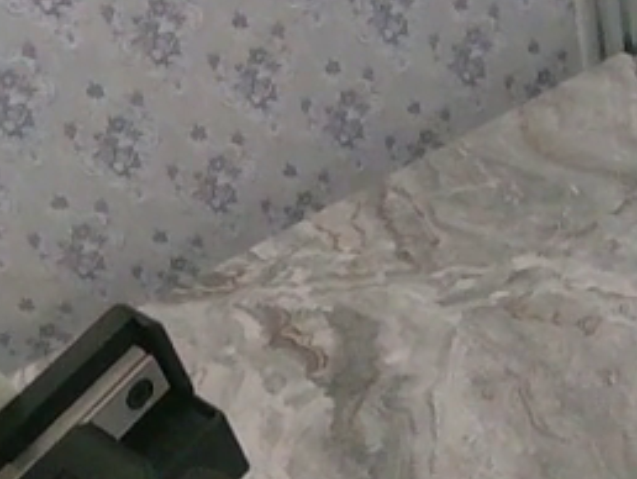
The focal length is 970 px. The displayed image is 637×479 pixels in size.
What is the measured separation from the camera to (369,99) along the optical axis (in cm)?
76.9

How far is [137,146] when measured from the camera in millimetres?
699

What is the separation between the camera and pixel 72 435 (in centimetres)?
14.6

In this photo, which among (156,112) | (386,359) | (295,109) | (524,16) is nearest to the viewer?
(386,359)

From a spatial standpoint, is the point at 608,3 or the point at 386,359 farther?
the point at 608,3

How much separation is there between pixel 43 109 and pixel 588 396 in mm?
398

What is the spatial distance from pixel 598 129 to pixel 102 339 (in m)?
0.613

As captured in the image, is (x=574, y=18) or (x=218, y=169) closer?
(x=218, y=169)

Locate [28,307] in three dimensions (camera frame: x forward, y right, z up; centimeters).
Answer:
(70.9, -21.9, -5.1)

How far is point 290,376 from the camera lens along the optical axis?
0.590m

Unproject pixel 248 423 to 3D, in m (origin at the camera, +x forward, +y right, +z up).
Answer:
(0.564, -0.042, -0.109)

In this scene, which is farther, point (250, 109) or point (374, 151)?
point (374, 151)

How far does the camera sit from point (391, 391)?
55.6cm

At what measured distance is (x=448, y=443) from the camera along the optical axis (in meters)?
0.514

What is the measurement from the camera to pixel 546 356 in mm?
547

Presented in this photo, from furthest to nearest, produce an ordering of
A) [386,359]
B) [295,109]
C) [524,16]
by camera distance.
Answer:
[524,16] > [295,109] > [386,359]

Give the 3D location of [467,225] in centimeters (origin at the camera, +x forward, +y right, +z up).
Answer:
(66.6, 9.9, 0.8)

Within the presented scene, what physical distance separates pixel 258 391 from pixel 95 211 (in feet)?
0.683

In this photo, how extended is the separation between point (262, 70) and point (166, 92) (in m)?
0.075

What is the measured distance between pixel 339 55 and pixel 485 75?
0.443ft

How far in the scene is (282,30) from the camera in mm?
714

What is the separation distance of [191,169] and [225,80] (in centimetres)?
7.0

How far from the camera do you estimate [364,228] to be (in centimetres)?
69.6
